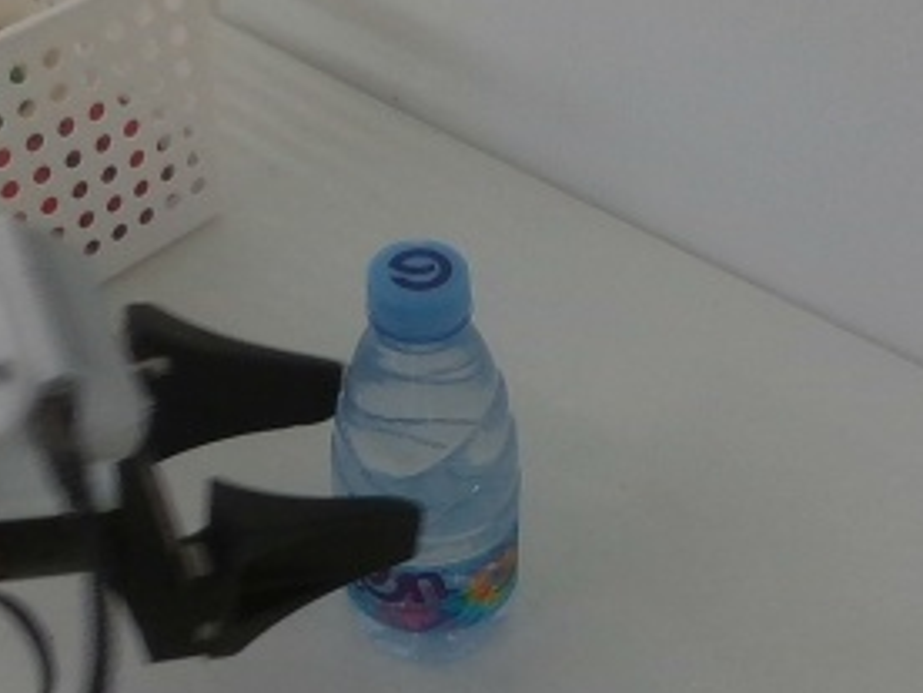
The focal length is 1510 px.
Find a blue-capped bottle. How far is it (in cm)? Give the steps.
Position in the image: (423, 443)
Endpoints: (332, 450), (516, 450)
Apparent size = 516 − 332 = 184 px
Actual size ≈ 6.1 cm
Distance = focal length × actual size / apparent size = 1510 × 6.1 / 184 = 50.1 cm
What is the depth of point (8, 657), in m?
0.553
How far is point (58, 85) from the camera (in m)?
0.604
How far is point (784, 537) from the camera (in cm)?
60.7
